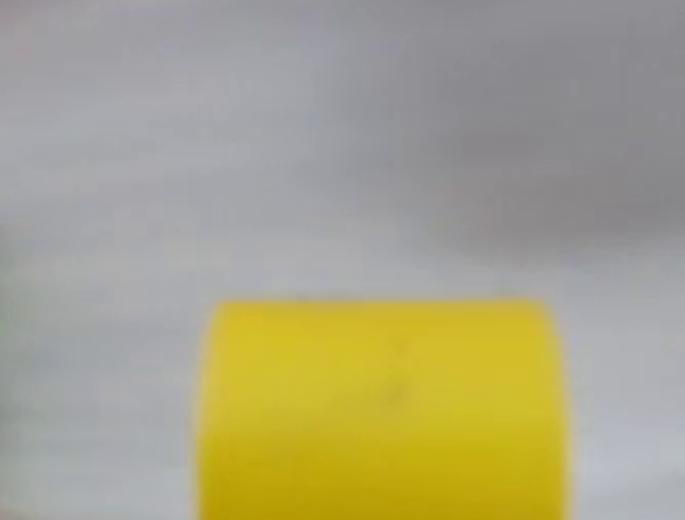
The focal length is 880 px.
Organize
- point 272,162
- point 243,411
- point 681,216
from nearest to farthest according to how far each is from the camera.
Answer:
point 243,411 < point 681,216 < point 272,162

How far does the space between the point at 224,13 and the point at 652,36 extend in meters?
0.09

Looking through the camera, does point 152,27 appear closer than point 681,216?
No

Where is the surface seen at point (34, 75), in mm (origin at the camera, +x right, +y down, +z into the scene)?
(-76, -44, 200)

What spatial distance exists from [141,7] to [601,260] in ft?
0.38

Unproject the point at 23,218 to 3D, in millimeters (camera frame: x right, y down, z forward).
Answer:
(-79, -9, 204)

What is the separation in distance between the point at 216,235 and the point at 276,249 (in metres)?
0.01

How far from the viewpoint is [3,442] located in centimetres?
21.2

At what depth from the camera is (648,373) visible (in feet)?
0.56

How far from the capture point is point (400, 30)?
177 mm

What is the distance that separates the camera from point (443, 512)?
6.9 centimetres

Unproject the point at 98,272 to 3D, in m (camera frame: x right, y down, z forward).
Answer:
(-0.058, 0.004, 0.200)

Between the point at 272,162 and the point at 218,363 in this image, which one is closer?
the point at 218,363

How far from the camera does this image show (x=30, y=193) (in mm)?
203

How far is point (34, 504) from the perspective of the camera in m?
0.21

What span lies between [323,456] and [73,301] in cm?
14.6

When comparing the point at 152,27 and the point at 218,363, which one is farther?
the point at 152,27

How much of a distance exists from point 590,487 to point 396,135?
0.09 meters

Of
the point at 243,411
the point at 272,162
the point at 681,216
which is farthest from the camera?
the point at 272,162

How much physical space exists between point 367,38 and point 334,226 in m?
0.04

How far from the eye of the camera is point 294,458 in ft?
0.23

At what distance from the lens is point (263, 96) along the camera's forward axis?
0.18 m

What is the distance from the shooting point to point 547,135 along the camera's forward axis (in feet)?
0.56
